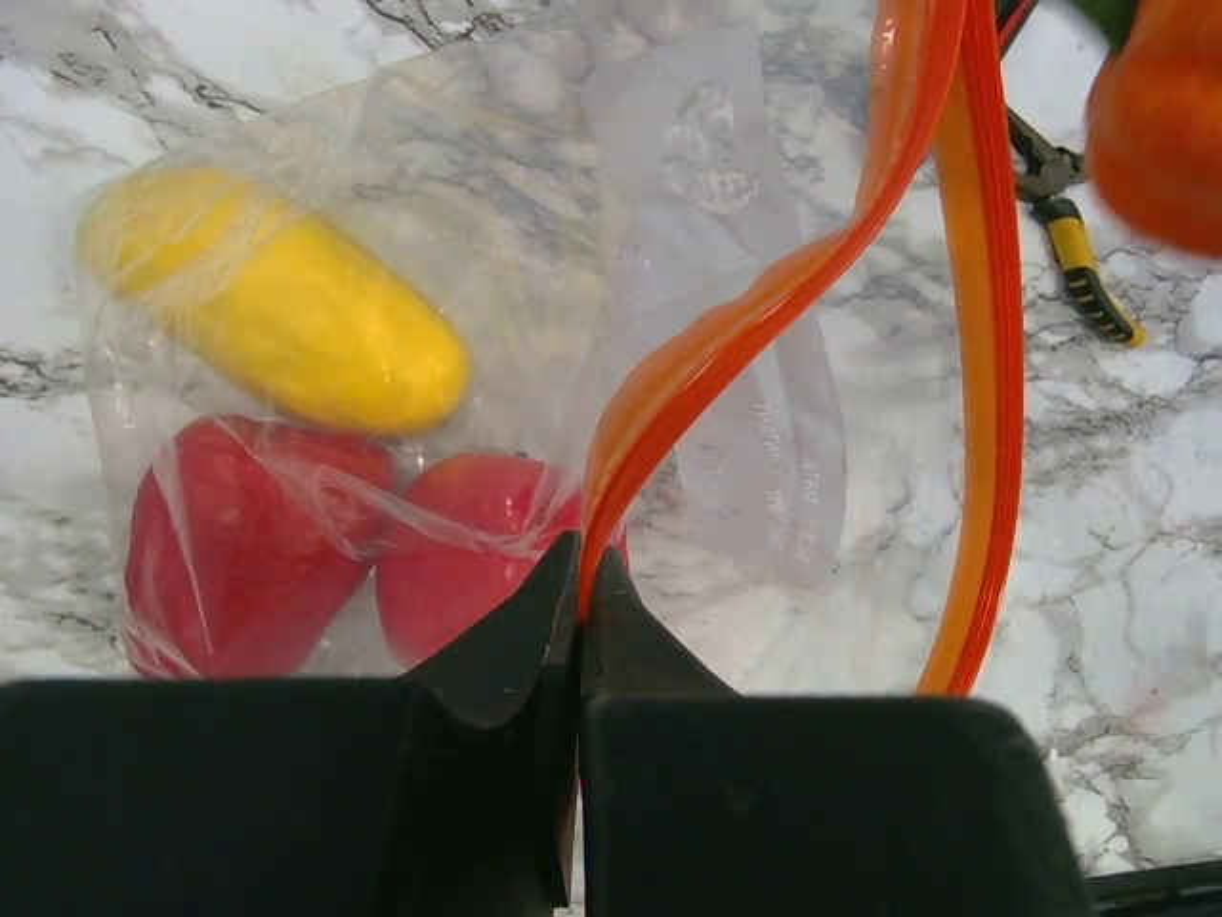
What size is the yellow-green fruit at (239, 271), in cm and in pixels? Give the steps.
Actual span ~ 12.2 cm
Edge pixels: (117, 182), (442, 419)
Span in pixels = sqrt((442 - 117)**2 + (419 - 182)**2) = 402 px
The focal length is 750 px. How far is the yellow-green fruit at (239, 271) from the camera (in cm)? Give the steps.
Distance = focal length * actual span / span in pixels = 750 * 12.2 / 402 = 22.8 cm
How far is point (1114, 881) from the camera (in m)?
0.431
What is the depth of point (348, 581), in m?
0.261
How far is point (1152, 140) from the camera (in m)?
0.123
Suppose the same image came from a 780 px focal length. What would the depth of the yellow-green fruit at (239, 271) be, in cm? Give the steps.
Distance = focal length * actual span / span in pixels = 780 * 12.2 / 402 = 23.7 cm
